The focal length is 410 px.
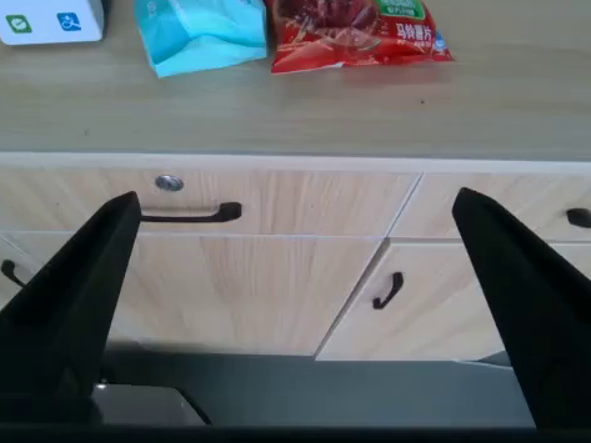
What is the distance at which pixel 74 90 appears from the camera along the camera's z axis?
0.346m

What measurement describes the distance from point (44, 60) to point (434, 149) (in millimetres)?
363

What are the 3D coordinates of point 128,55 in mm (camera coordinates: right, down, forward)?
(-158, -157, 374)

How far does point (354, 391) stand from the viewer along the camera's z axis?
1.179 meters

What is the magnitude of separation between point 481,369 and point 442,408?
0.578 ft

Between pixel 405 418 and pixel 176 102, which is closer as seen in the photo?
pixel 176 102

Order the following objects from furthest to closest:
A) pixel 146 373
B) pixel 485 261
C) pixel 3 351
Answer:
pixel 146 373
pixel 485 261
pixel 3 351

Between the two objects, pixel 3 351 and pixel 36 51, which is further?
pixel 36 51

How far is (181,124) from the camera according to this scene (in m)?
0.342

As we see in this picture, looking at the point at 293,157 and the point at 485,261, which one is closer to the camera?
the point at 485,261

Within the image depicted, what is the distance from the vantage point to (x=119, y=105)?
1.128ft

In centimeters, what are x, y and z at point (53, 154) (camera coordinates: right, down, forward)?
(-19.4, -5.4, 31.3)

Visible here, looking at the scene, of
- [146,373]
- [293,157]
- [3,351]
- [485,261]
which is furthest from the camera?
[146,373]

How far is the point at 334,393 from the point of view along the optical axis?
3.835ft

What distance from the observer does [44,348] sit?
0.229 ft

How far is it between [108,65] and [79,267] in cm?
34.1

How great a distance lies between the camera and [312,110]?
0.368 m

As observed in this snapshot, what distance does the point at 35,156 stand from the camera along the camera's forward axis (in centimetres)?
31.2

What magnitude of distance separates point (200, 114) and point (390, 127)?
169 millimetres

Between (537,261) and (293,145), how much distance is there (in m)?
0.267

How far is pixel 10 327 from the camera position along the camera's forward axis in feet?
0.238

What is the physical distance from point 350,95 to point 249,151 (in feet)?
0.380

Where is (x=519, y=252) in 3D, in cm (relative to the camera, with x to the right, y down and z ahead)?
(5.3, 0.7, 10.0)
